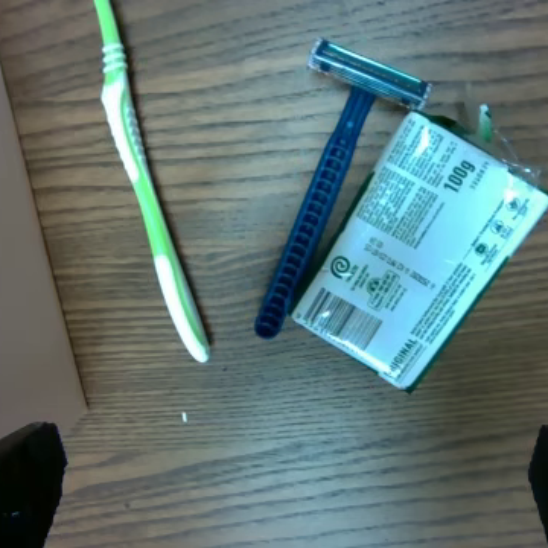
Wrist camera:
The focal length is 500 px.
Question: Lining up with the toothbrush @ (116, 93) — what's the left/right and up/down move for the gripper? In centimetres, please. Round it.
Answer: 7 to the left and 5 up

Question: Which way in the onboard image, up or down, gets the tool pointing at the blue razor @ (376, 81)?
Answer: up

Question: left or right of the gripper, the blue razor @ (376, 81)?
Answer: right

Question: From the fingertips, how far forward (along the gripper axis) is the blue razor @ (376, 81)? In centimetres, please. Round it. Digits only.
Answer: 11

Question: Along the gripper's pointing direction, would the toothbrush @ (116, 93) lie beyond a 6 cm advance?
Answer: yes

